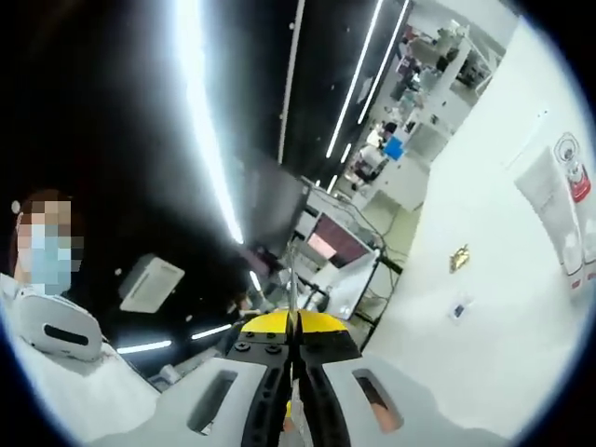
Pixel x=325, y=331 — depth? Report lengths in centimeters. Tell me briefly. The distance between the lens and pixel x=325, y=331 is 8.3 cm.
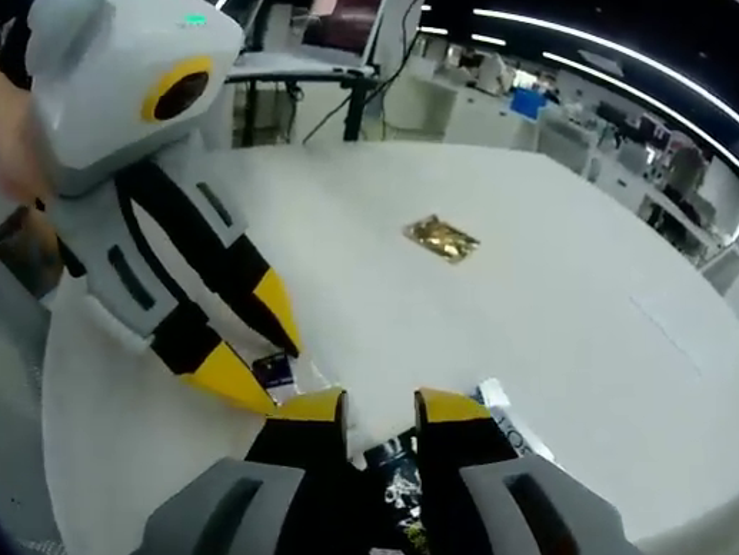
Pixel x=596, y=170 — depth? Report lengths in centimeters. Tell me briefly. The distance between the lens and pixel x=596, y=170 is 160.8 cm.
